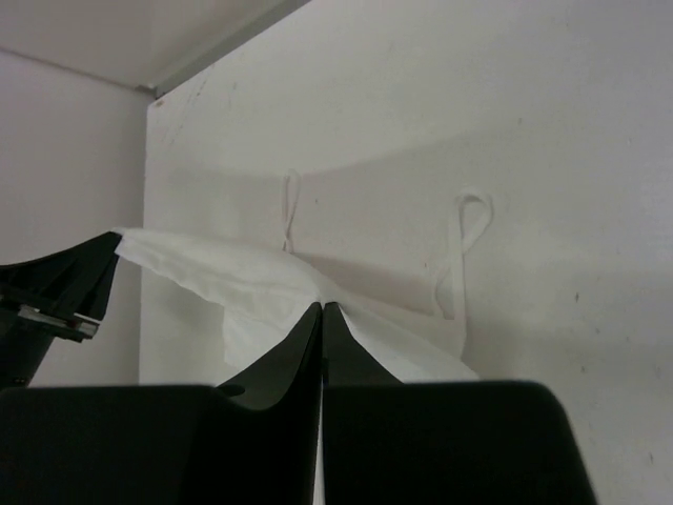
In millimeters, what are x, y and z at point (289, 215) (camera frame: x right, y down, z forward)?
(-49, -42, 420)

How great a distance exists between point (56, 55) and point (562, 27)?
71.0cm

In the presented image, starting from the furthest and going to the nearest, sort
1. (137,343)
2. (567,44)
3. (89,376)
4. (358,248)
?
(137,343) → (89,376) → (358,248) → (567,44)

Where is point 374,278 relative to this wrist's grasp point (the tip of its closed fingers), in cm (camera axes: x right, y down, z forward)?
(3.5, -0.1, 18.9)

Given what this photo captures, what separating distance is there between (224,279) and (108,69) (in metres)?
0.603

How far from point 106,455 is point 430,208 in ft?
0.942

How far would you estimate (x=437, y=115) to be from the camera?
11.73 inches

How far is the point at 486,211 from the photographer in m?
0.270

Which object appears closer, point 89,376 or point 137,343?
point 89,376

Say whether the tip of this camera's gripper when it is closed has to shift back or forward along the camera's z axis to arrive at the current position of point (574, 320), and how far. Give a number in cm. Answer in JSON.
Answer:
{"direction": "forward", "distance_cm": 8.2}

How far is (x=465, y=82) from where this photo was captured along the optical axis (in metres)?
0.283

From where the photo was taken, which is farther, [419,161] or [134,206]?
[134,206]

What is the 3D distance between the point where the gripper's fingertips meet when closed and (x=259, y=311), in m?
0.122

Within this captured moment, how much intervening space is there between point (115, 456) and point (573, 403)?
0.258 metres

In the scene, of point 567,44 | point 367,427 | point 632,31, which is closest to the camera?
point 367,427

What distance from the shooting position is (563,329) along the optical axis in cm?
23.5

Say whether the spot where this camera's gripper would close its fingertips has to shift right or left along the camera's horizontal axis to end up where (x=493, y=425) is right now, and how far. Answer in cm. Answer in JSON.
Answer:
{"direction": "right", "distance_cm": 1.7}

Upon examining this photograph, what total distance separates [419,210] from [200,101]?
1.338 ft

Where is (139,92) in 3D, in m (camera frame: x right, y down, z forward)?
(-0.375, -0.309, 0.772)

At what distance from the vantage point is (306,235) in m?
0.400

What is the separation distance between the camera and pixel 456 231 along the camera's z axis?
28.5cm

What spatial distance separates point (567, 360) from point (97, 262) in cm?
37.2

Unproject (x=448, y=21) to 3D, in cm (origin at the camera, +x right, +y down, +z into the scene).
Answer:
(7.9, -16.8, 29.3)

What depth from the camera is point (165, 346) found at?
25.34 inches

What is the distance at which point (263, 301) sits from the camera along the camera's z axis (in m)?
0.256

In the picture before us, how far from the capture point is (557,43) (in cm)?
24.0

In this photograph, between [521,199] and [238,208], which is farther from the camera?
[238,208]
